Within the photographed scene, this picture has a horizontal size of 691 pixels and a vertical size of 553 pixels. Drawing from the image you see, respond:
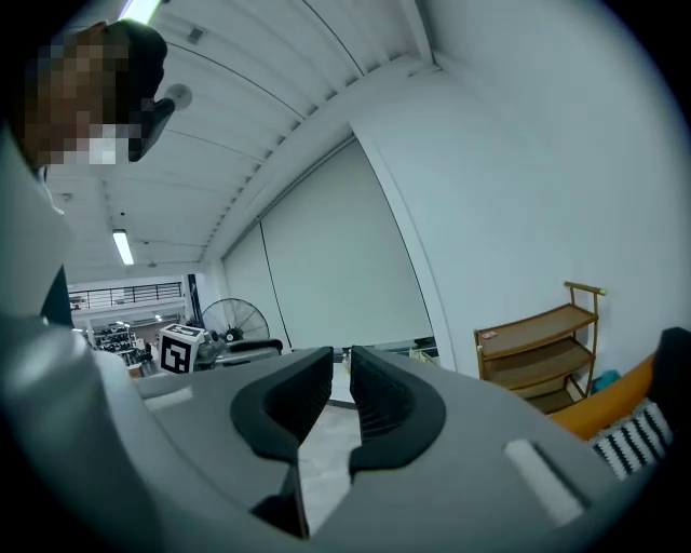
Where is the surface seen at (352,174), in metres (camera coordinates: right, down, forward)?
(0.072, -0.897, 1.383)

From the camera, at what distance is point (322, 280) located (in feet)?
5.41

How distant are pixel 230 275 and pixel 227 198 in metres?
1.63

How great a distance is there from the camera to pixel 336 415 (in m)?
1.33

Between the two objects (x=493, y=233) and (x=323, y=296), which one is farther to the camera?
(x=323, y=296)

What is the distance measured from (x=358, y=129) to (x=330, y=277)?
53.90 inches

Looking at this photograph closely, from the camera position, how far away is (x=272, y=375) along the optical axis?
0.220 feet

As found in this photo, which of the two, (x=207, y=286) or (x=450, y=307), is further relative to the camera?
(x=207, y=286)

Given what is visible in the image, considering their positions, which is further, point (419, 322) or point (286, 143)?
point (286, 143)

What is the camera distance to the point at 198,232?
238.4 centimetres

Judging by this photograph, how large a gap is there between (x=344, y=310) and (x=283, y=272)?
3.156 ft

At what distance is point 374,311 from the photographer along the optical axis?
4.512 ft

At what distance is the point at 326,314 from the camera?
1655 mm

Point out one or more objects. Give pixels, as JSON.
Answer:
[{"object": "striped pillow", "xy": [632, 441]}]

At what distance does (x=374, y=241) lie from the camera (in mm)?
1323

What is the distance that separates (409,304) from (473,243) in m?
0.63

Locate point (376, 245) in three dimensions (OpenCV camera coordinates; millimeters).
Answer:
(259, -212, 1317)

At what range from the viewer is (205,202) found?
1877mm
